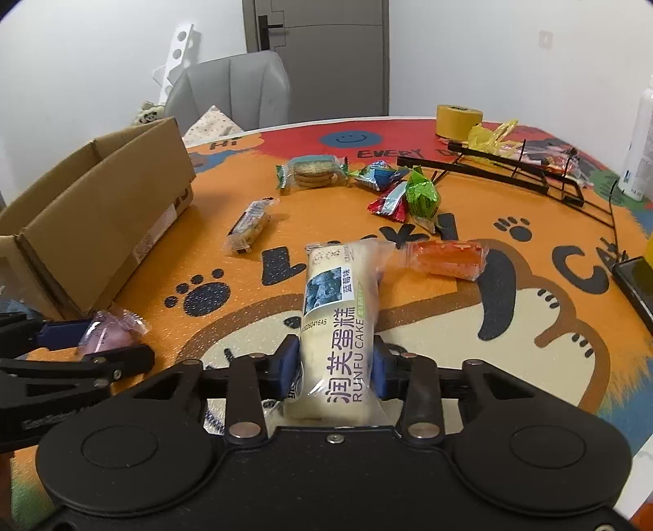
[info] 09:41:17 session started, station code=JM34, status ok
Can you see whether the yellow tape roll at pixel (456, 121) or the biscuit pack at pixel (314, 172) is farther from the camera?
The yellow tape roll
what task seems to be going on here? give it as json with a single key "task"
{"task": "picking up a packaged snack with a gripper"}
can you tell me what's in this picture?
a black gripper is at a packaged snack on a colourful table with a cartoon animal print, with other wrapped snacks, a cardboard box, a yellow tape roll and a grey chair around it.
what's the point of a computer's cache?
it keeps frequently used data close at hand so it can be fetched faster.
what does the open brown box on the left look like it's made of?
it looks like it's made of cardboard.
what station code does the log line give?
station code JM34
Find the distance between the surface at (383, 219) and the camera. [millimeters]
Around 272 mm
Hey, which is nearer the camera, the point at pixel (249, 225) or the white Runfu cake packet at pixel (336, 326)?
The white Runfu cake packet
